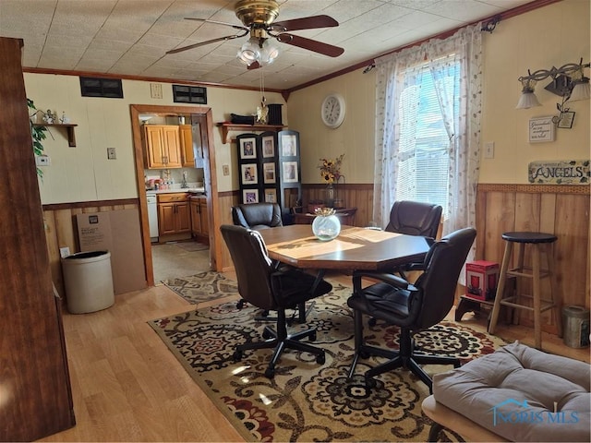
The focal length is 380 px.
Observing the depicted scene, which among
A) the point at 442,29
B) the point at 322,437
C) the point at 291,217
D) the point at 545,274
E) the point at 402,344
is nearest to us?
the point at 322,437

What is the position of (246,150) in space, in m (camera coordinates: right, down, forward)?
(-0.66, -0.95, 5.12)

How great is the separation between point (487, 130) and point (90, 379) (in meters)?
3.46

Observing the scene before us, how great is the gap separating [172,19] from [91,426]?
104 inches

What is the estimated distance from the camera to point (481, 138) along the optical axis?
3.17 metres

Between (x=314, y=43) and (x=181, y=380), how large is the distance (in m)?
2.35

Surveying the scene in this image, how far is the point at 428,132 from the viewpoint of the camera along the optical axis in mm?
3633

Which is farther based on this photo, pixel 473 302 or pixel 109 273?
pixel 109 273

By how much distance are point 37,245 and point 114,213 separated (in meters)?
2.49

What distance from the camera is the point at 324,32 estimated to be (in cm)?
319

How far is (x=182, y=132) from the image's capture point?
7.47m

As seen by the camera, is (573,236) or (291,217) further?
(291,217)

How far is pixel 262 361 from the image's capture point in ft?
8.57

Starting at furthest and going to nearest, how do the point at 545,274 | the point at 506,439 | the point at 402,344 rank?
the point at 545,274
the point at 402,344
the point at 506,439

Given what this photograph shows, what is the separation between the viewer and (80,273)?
372 centimetres

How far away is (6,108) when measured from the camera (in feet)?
5.97

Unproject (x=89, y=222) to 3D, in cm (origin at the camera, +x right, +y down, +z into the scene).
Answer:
(-223, 1, 413)

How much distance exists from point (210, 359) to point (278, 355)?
0.50 m

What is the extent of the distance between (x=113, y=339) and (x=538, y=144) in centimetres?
361

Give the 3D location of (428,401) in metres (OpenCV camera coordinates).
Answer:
(0.52, 0.71, 1.49)

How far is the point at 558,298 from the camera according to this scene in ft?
9.06

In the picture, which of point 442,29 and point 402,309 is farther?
point 442,29

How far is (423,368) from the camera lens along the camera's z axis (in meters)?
2.42
